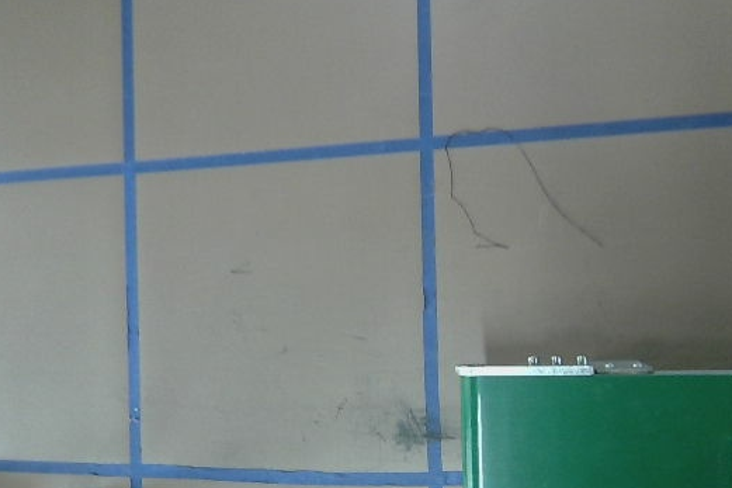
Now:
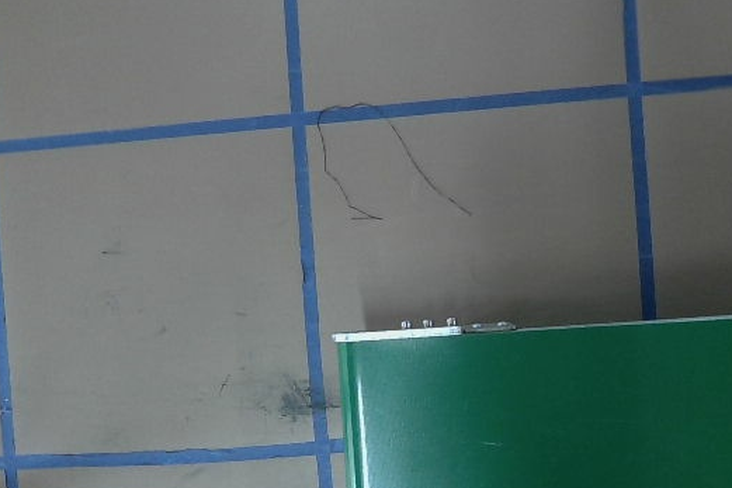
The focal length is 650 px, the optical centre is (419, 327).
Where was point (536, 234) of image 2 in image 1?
[673, 268]
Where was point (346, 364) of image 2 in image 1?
[468, 399]
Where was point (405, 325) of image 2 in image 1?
[532, 361]
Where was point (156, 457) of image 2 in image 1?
[271, 476]
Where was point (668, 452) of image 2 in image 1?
out of view
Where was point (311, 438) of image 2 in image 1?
[424, 468]
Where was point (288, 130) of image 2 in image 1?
[416, 154]
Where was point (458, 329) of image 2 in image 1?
[590, 369]
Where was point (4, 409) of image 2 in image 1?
[133, 419]
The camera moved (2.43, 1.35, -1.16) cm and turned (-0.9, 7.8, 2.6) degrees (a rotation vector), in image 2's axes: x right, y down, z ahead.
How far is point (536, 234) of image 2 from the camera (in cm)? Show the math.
In image 1: (673, 268)
Lens distortion: small
Corrected for the turn = (673, 268) rotated by (0.9, -7.8, -2.6) degrees = (573, 251)
Shift in x = 573 - 536 = 37 px
Pixels from centre = 573 - 419 = 154 px
Depth = (focal length * move right - pixels from centre * move ahead) / shift = (650 * 2.43 - 154 * (-1.16)) / 37 = (1579.5 - (-178.64)) / 37 = 1758.14 / 37 = 47.5 cm
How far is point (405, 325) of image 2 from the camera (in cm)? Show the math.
In image 1: (532, 361)
Lens distortion: small
Corrected for the turn = (532, 361) rotated by (0.9, -7.8, -2.6) degrees = (444, 347)
Shift in x = 444 - 405 = 39 px
Pixels from centre = 444 - 419 = 25 px
Depth = (focal length * move right - pixels from centre * move ahead) / shift = (650 * 2.43 - 25 * (-1.16)) / 39 = (1579.5 - (-29)) / 39 = 1608.5 / 39 = 41.2 cm
